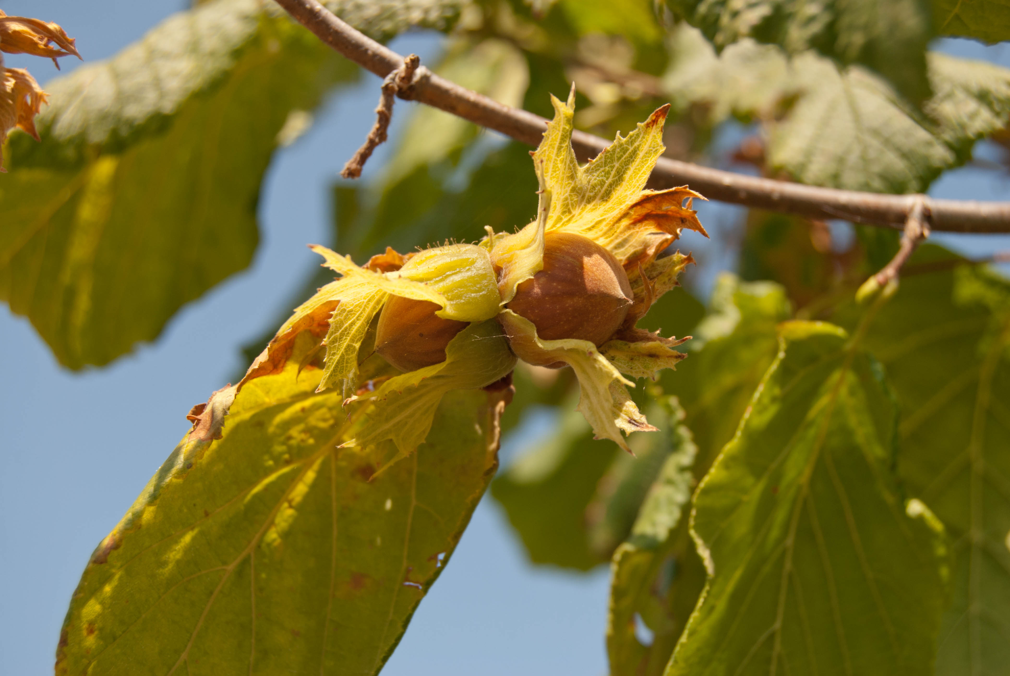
### gripper aperture needed for the hazelnut at pixel (575, 291)? Reply in plain English.
Best guess: 17 millimetres.

### I'd like the distance from the camera to the green leaf at pixel (278, 541). Reply in plain English.
Its depth is about 172 millimetres.

### What's the overall length of the small twig at pixel (383, 114)? Reply in plain English.
Best guess, 21 millimetres.

